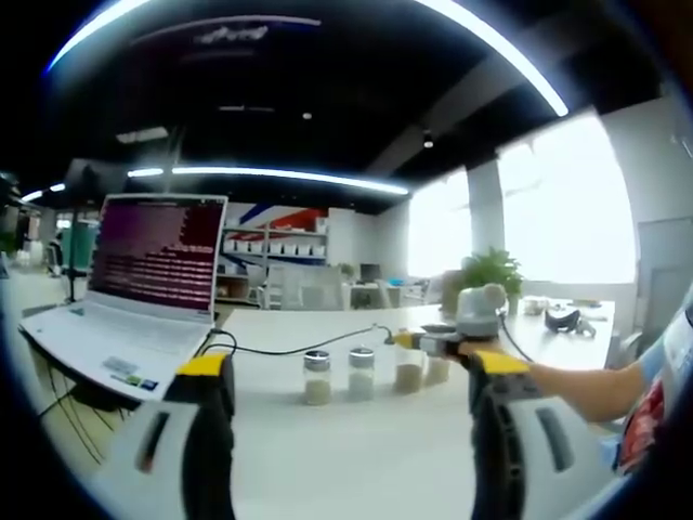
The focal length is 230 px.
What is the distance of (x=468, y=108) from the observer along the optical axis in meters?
1.85

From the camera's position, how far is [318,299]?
1534 millimetres

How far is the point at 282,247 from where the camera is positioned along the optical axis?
4.89 m

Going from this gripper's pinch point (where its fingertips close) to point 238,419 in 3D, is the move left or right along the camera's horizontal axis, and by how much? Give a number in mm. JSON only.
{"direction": "left", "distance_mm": 165}

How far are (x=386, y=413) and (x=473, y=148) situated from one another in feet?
11.05

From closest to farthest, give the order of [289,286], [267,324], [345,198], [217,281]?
[267,324], [289,286], [217,281], [345,198]

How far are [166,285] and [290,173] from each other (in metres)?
3.54

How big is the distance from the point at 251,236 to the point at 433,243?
12.643ft

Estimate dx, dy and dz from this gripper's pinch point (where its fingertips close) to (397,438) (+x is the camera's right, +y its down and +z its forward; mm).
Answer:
(66, 199, 110)

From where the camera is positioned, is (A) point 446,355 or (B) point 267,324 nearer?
(A) point 446,355

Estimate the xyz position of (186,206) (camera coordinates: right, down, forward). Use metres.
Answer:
(-0.328, -0.102, 0.353)

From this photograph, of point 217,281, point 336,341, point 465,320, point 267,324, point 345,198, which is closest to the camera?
point 465,320

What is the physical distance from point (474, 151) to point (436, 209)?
53.04 inches

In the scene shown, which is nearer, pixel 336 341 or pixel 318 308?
pixel 336 341

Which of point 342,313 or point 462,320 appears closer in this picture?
point 462,320

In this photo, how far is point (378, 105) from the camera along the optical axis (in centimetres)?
210.8

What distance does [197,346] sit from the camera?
243mm

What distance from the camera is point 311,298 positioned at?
1.52 meters

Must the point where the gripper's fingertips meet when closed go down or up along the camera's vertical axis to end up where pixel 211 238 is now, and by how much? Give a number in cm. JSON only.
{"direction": "up", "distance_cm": 8.5}

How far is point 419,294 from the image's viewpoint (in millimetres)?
3058

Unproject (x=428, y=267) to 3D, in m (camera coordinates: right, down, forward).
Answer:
(1.383, 0.168, 3.949)

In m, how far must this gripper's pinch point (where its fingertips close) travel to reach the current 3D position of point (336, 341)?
0.60

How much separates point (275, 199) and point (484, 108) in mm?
4684

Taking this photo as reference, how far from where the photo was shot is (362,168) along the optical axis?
12.085 feet

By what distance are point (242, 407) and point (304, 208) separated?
5.32m

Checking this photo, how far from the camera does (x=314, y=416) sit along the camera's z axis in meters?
0.29

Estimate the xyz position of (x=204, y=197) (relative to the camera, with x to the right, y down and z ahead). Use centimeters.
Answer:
(-29.6, -12.0, 37.1)
